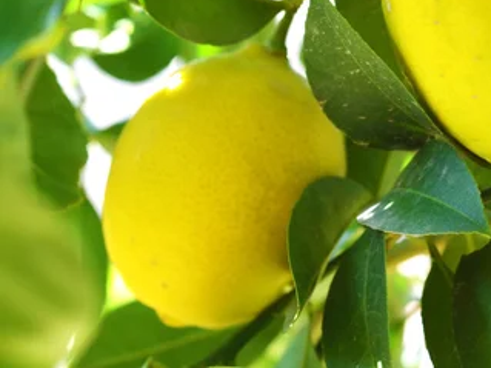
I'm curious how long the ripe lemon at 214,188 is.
It comes to about 3.2 inches.

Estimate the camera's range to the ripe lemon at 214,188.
Roughly 20.3 inches from the viewpoint.

